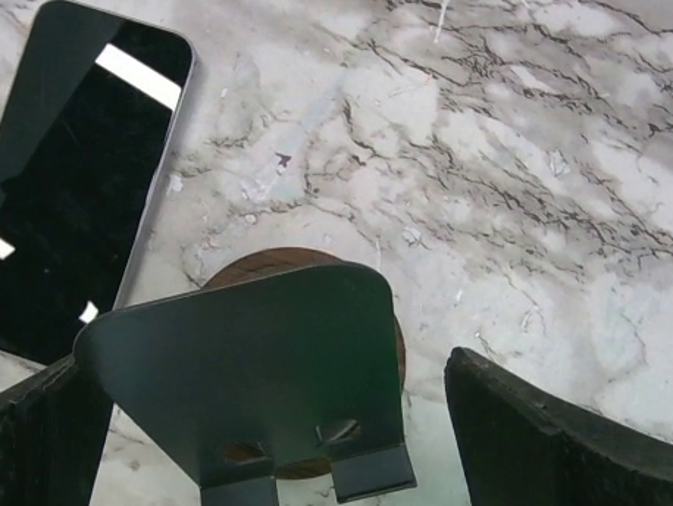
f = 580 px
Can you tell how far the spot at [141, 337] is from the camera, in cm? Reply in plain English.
It's roughly 11.1 cm from the lens.
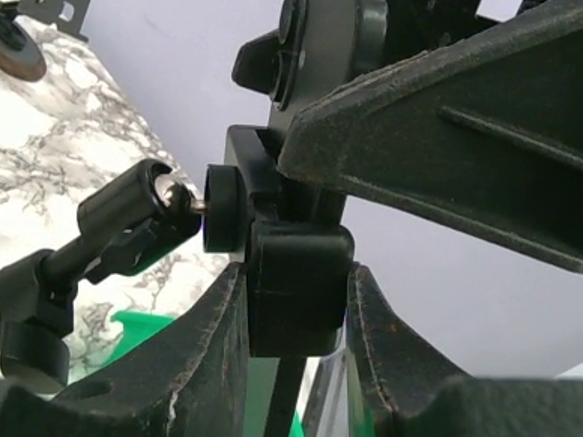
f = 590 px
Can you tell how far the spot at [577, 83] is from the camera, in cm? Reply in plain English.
It's roughly 13.0 cm from the lens.
